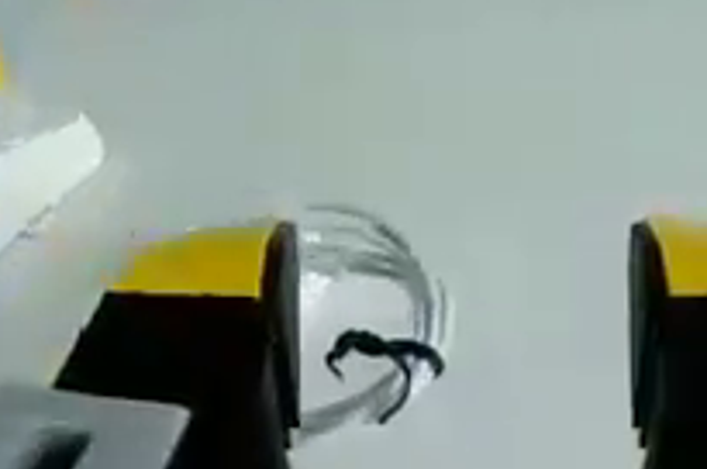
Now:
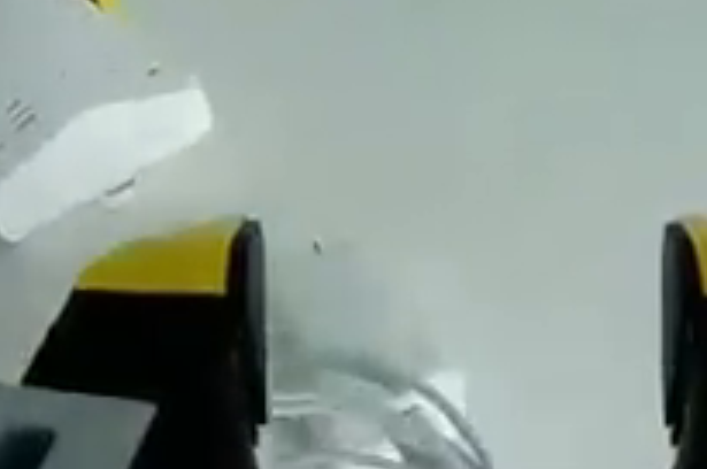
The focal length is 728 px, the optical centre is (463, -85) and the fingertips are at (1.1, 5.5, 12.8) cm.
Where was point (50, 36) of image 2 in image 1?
out of view
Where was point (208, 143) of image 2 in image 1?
[108, 166]
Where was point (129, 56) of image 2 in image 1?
[26, 116]
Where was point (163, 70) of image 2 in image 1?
[57, 117]
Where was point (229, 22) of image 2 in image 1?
[111, 87]
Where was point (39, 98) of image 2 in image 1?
out of view
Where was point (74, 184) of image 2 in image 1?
[3, 220]
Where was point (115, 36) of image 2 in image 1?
[10, 104]
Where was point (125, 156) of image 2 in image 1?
[42, 189]
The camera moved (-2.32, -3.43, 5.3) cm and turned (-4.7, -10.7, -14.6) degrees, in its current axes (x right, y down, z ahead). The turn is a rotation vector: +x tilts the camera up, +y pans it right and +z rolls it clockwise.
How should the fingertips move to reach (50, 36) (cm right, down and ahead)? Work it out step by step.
Same point in image 1: out of view, so can't triangulate
Depth by eye ≈ 24.6 cm
Right of the camera ≈ -16.0 cm
Down from the camera ≈ 4.7 cm
From the fingertips = (right, down, depth) - fingertips = (-16.0, 4.7, 24.6) - (1.1, 5.5, 12.8) = (-17.1, -0.8, 11.8) cm
Between the fingers? no
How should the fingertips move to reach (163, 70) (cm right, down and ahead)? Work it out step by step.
Same point in image 1: (57, 117)
Lens distortion: large, but it mostly cancels out here
With the camera's turn undone = (57, 117) rotated by (4.7, 10.7, 14.6) degrees = (197, -41)
Parallax in y = -41 - 70 = -111 px
Pixels from centre = -41 - (-85) = 44 px
Depth = (focal length * move down - pixels from centre * move ahead) / parallax = (728 * (-3.43) - 44 * 5.3) / (-111) = (-2497.04 - 233.2) / (-111) = -2730.24 / (-111) = 24.6 cm
Right of the camera ≈ -11.0 cm
Down from the camera ≈ 5.7 cm
From the fingertips = (right, down, depth) - fingertips = (-11.0, 5.7, 24.6) - (1.1, 5.5, 12.8) = (-12.1, 0.2, 11.8) cm
Between the fingers? no
